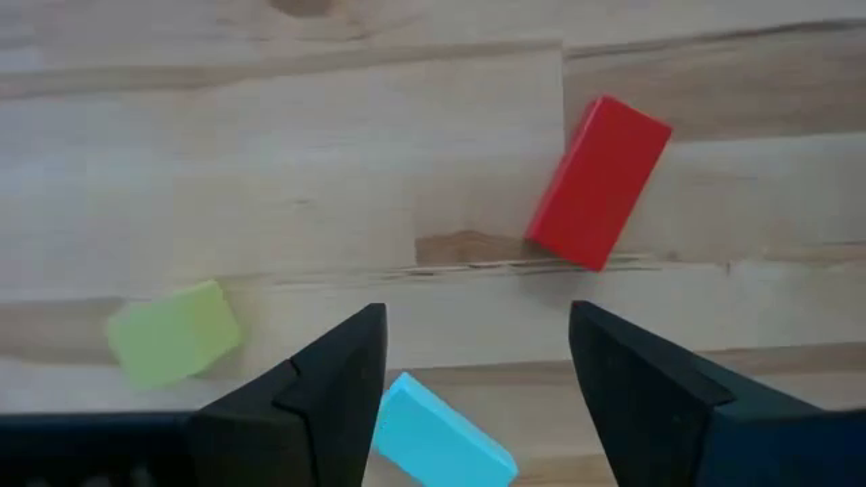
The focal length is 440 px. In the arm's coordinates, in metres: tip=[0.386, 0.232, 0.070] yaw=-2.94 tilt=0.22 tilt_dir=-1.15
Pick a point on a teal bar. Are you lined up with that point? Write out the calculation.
Teal bar: at (440, 432)
Where the gripper would land: (476, 264)
Offset right in the image: about -0.014 m
Offset up in the image: about -0.068 m
Image right, in the arm's axes = (cos(yaw), sin(yaw)) = (cos(-2.94), sin(-2.94)) = (-0.980, -0.200)
Image up, in the arm's axes = (-sin(yaw), cos(yaw)) = (0.200, -0.980)
Move = offset right * image right + offset up * image up = -0.014 * (-0.980, -0.200) + (-0.068) * (0.200, -0.980) = (0.000, 0.069) m
New position = tip + move = (0.386, 0.232) + (0.000, 0.069) = (0.386, 0.301) m
Distance to move = sqrt(0.000^2 + 0.069^2) = 0.069 m
Lined up (within 0.02 m)? 0.069 >= 0.02, so no
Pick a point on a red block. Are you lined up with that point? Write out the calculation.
Red block: at (596, 183)
Where the gripper would land: (476, 264)
Offset right in the image: about 0.043 m
Offset up in the image: about 0.033 m
Image right, in the arm's axes = (cos(yaw), sin(yaw)) = (cos(-2.94), sin(-2.94)) = (-0.980, -0.200)
Image up, in the arm's axes = (-sin(yaw), cos(yaw)) = (0.200, -0.980)
Move = offset right * image right + offset up * image up = 0.043 * (-0.980, -0.200) + 0.033 * (0.200, -0.980) = (-0.036, -0.041) m
New position = tip + move = (0.386, 0.232) + (-0.036, -0.041) = (0.350, 0.191) m
Distance to move = sqrt((-0.036)^2 + (-0.041)^2) = 0.055 m
Lined up (within 0.02 m)? 0.055 >= 0.02, so no
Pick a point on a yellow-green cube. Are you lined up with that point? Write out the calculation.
Yellow-green cube: at (173, 332)
Where the gripper would land: (476, 264)
Offset right in the image: about -0.109 m
Offset up in the image: about -0.021 m
Image right, in the arm's axes = (cos(yaw), sin(yaw)) = (cos(-2.94), sin(-2.94)) = (-0.980, -0.200)
Image up, in the arm's axes = (-sin(yaw), cos(yaw)) = (0.200, -0.980)
Move = offset right * image right + offset up * image up = -0.109 * (-0.980, -0.200) + (-0.021) * (0.200, -0.980) = (0.103, 0.042) m
New position = tip + move = (0.386, 0.232) + (0.103, 0.042) = (0.489, 0.274) m
Distance to move = sqrt(0.103^2 + 0.042^2) = 0.111 m
Lined up (within 0.02 m)? 0.111 >= 0.02, so no
